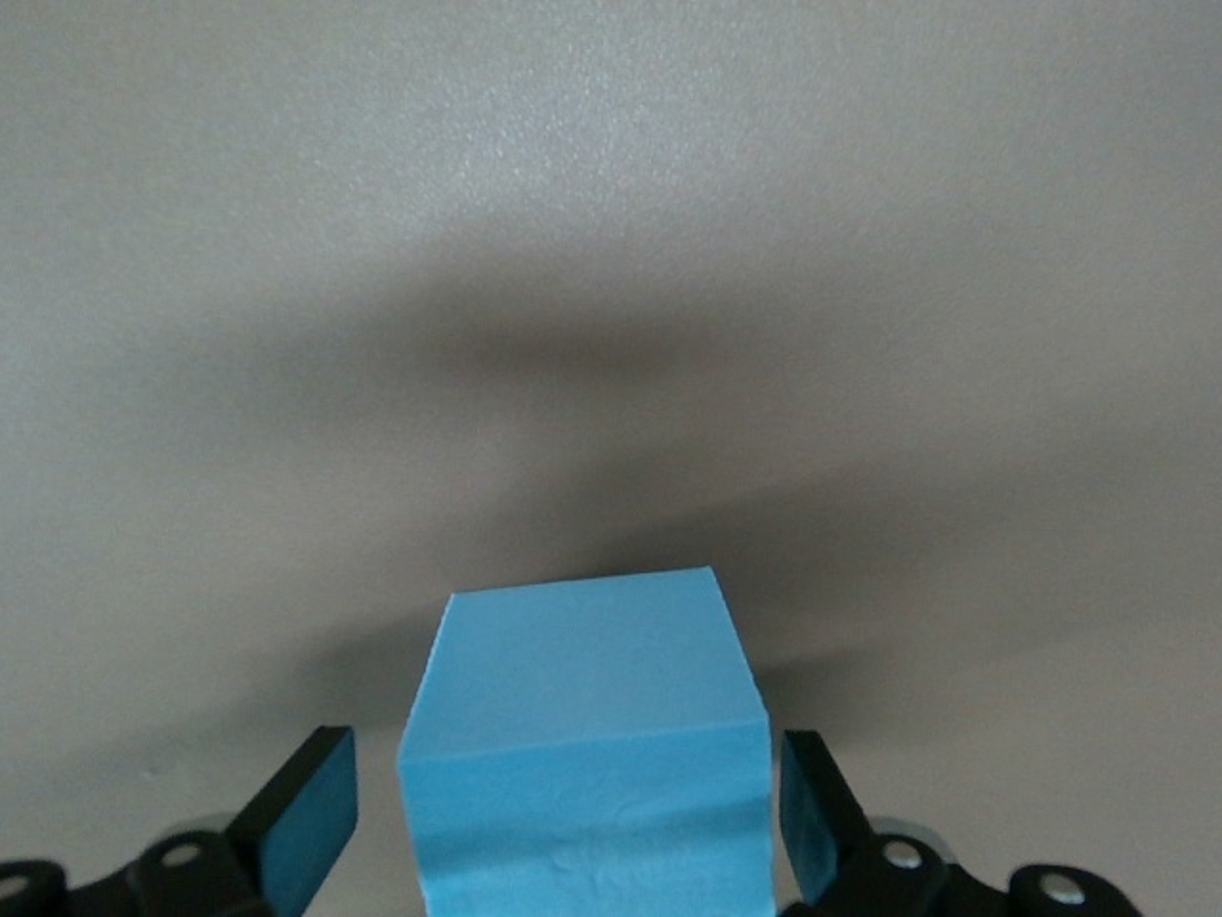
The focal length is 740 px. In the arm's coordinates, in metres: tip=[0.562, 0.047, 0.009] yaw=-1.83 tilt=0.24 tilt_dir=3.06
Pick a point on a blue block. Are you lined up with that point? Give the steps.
Blue block: pixel (583, 765)
Spot straight below the gripper: (570, 746)
Offset right in the picture ≈ 0.003 m
Offset up in the picture ≈ 0.028 m, ignoring height (the point only appears below the landing spot because of the viewpoint)
Picture right, in the arm's axes = (cos(yaw), sin(yaw)) = (cos(-1.83), sin(-1.83)) = (-0.256, -0.967)
Picture up, in the arm's axes = (-sin(yaw), cos(yaw)) = (0.967, -0.256)
Move = offset right · picture right + offset up · picture up = 0.003 · (-0.256, -0.967) + 0.028 · (0.967, -0.256) = (0.026, -0.010) m
Goal = tip + move = (0.562, 0.047) + (0.026, -0.010) = (0.588, 0.037) m
Length of the move = √(0.026² + (-0.010)²) = 0.028 m
Lined up (within 0.02 m)? 0.028 ≥ 0.02, so no
